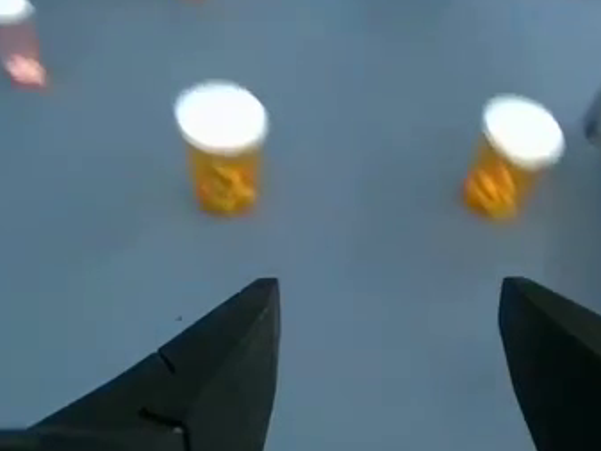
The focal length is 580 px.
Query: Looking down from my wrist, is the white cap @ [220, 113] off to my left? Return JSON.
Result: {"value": true}
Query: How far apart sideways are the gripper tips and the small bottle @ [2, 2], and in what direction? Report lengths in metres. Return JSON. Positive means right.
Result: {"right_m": -0.22}
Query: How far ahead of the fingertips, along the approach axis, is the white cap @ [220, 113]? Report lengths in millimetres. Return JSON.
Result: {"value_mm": 212}
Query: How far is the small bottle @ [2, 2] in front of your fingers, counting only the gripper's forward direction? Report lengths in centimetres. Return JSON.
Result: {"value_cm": 28}
